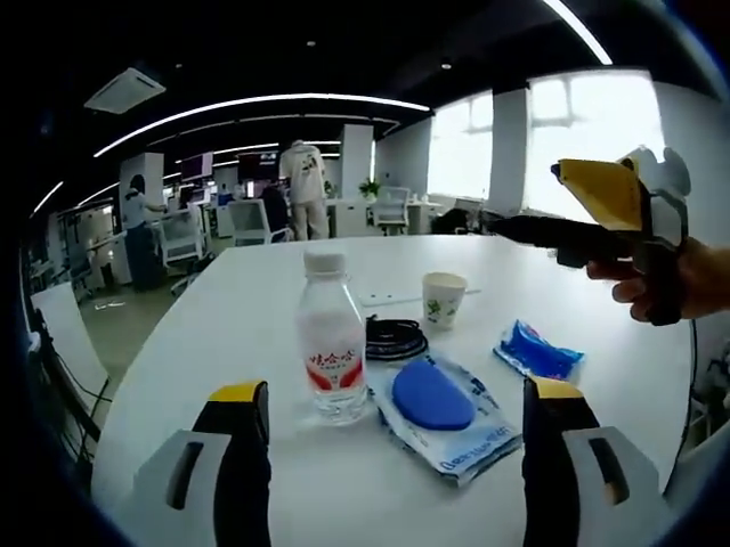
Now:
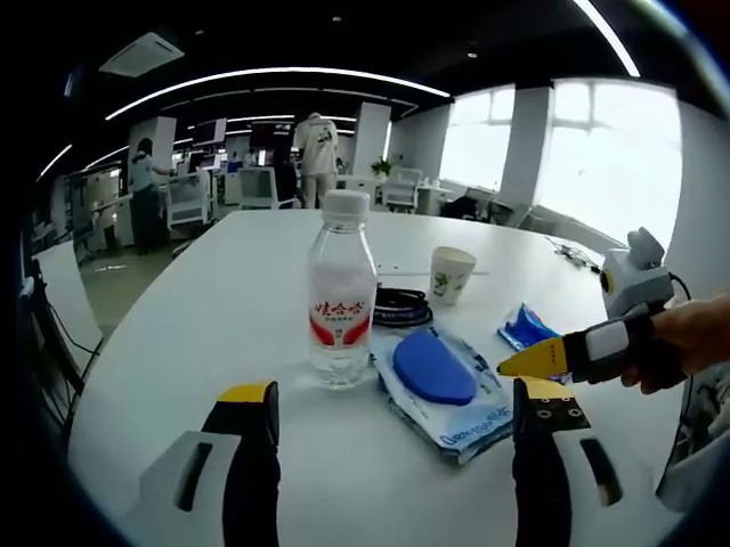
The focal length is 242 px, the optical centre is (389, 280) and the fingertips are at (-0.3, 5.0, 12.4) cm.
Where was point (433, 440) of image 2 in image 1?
[433, 467]
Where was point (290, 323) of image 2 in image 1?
[288, 363]
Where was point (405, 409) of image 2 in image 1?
[405, 440]
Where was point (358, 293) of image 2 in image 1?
[348, 341]
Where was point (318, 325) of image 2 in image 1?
[315, 373]
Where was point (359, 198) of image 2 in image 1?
[338, 255]
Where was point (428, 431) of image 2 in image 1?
[428, 458]
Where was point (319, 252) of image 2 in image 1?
[307, 306]
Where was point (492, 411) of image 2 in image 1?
[490, 433]
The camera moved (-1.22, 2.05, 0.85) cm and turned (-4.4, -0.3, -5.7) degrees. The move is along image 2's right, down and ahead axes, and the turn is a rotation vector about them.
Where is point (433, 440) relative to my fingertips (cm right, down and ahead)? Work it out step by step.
In image 1: (433, 467)
Lens distortion: too large to triangulate
Depth by eye ≈ 16.2 cm
Right of the camera ≈ 3.6 cm
Down from the camera ≈ 12.9 cm
Offset = (right, down, depth) - fingertips = (3.6, 12.9, 16.2) - (-0.3, 5.0, 12.4) = (3.9, 7.9, 3.8) cm
Is that point where the fingertips would close? no
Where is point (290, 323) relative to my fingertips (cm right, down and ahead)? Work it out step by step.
In image 1: (288, 363)
Lens distortion: too large to triangulate
Depth by eye ≈ 29.1 cm
Right of the camera ≈ -12.8 cm
Down from the camera ≈ 5.5 cm
Offset = (right, down, depth) - fingertips = (-12.8, 5.5, 29.1) - (-0.3, 5.0, 12.4) = (-12.5, 0.5, 16.7) cm
Is that point where the fingertips would close? no
